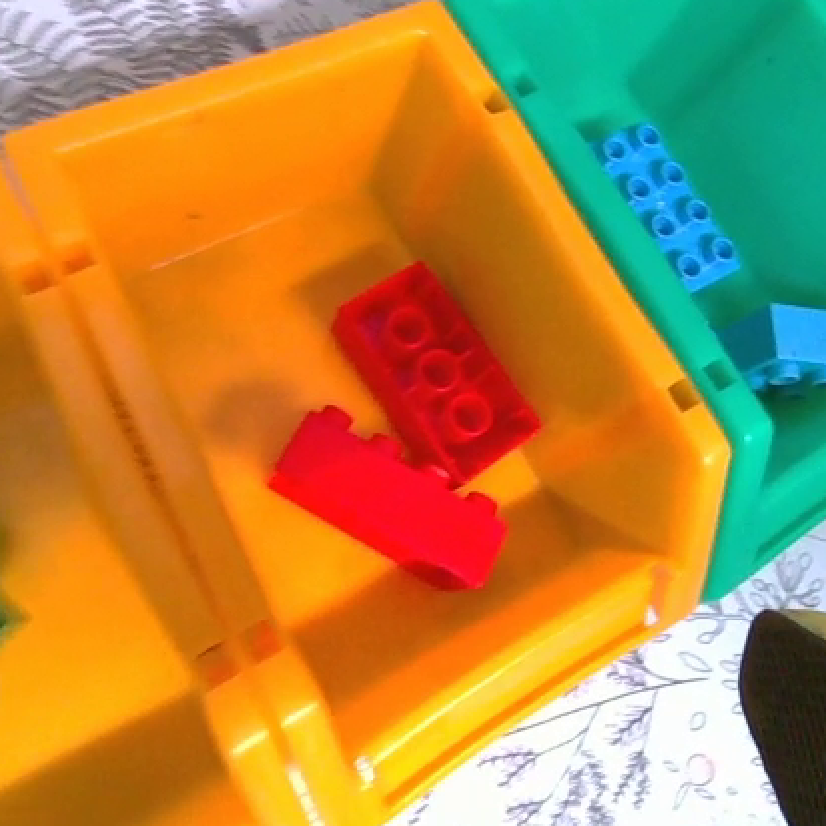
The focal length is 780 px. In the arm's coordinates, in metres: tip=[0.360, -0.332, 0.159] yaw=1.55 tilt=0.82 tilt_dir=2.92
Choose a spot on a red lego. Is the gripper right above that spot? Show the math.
Red lego: at (402, 509)
Spot straight below the gripper: (295, 649)
Gap right in the picture ≈ 0.034 m
Gap up in the picture ≈ 0.035 m
Picture right, in the arm's axes = (cos(yaw), sin(yaw)) = (cos(1.55), sin(1.55)) = (0.021, 1.000)
Picture up, in the arm's axes = (-sin(yaw), cos(yaw)) = (-1.000, 0.021)
Move = gap right × picture right + gap up × picture up = 0.034 × (0.021, 1.000) + 0.035 × (-1.000, 0.021) = (-0.034, 0.035) m
Target = tip + move = (0.360, -0.332) + (-0.034, 0.035) = (0.326, -0.297) m
Length of the move = √((-0.034)² + 0.035²) = 0.049 m
Lined up (within 0.02 m)? 0.049 ≥ 0.02, so no
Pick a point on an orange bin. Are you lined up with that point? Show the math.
Orange bin: at (218, 206)
Spot straight below the gripper: (295, 649)
Gap right in the picture ≈ -0.019 m
Gap up in the picture ≈ 0.125 m
Picture right, in the arm's axes = (cos(yaw), sin(yaw)) = (cos(1.55), sin(1.55)) = (0.021, 1.000)
Picture up, in the arm's axes = (-sin(yaw), cos(yaw)) = (-1.000, 0.021)
Move = gap right × picture right + gap up × picture up = -0.019 × (0.021, 1.000) + 0.125 × (-1.000, 0.021) = (-0.125, -0.016) m
Target = tip + move = (0.360, -0.332) + (-0.125, -0.016) = (0.235, -0.348) m
Length of the move = √((-0.125)² + (-0.016)²) = 0.126 m
Lined up (within 0.02 m)? 0.126 ≥ 0.02, so no
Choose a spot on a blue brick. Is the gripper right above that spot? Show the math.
Blue brick: at (635, 156)
Spot straight below the gripper: (295, 649)
Gap right in the picture ≈ 0.126 m
Gap up in the picture ≈ 0.162 m
Picture right, in the arm's axes = (cos(yaw), sin(yaw)) = (cos(1.55), sin(1.55)) = (0.021, 1.000)
Picture up, in the arm's axes = (-sin(yaw), cos(yaw)) = (-1.000, 0.021)
Move = gap right × picture right + gap up × picture up = 0.126 × (0.021, 1.000) + 0.162 × (-1.000, 0.021) = (-0.159, 0.129) m
Target = tip + move = (0.360, -0.332) + (-0.159, 0.129) = (0.201, -0.203) m
Length of the move = √((-0.159)² + 0.129²) = 0.205 m
Lined up (within 0.02 m)? 0.205 ≥ 0.02, so no
